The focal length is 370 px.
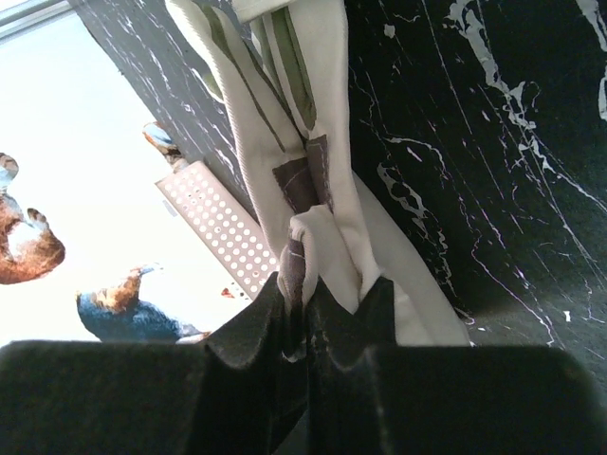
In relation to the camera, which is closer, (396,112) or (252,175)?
(252,175)

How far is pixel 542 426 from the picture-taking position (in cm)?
2.9

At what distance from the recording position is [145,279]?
72.9 centimetres

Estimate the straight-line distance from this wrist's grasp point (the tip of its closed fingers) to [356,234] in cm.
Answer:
4.1

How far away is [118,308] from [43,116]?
386 millimetres

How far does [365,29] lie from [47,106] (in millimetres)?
736

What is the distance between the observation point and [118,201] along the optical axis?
72.1 centimetres

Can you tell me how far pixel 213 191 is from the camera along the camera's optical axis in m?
0.58

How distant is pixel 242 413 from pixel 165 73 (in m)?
0.51

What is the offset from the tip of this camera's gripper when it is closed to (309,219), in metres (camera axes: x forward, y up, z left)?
(0.003, 0.025, -0.005)

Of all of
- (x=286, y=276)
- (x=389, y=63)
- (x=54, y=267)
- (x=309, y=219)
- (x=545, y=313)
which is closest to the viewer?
(x=286, y=276)

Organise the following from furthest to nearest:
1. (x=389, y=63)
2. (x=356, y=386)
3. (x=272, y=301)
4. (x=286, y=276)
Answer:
(x=389, y=63) > (x=286, y=276) > (x=272, y=301) > (x=356, y=386)

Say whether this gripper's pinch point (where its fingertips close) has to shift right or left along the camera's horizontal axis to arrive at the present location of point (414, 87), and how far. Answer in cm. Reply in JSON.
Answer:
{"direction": "right", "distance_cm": 5.5}

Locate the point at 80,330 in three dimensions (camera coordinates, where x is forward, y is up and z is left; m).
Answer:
(0.682, -0.183, 0.415)

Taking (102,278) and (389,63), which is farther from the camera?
(102,278)

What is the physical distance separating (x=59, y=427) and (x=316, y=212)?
0.465 feet

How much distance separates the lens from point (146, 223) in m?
0.74

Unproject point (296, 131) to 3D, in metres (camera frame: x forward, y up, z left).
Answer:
(0.183, 0.049, 0.004)

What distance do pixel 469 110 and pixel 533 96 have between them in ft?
0.09

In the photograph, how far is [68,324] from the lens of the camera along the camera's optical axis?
67.7cm

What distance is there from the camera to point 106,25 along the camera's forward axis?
54.4 cm

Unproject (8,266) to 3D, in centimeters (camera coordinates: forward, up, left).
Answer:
(65.0, -6.2, 52.4)

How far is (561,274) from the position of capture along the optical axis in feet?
0.57

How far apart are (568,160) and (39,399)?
6.60 inches

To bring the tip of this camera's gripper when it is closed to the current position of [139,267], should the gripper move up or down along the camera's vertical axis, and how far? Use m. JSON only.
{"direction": "down", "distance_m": 0.051}

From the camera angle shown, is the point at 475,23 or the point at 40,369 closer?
the point at 40,369

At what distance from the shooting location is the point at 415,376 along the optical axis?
1.23 inches
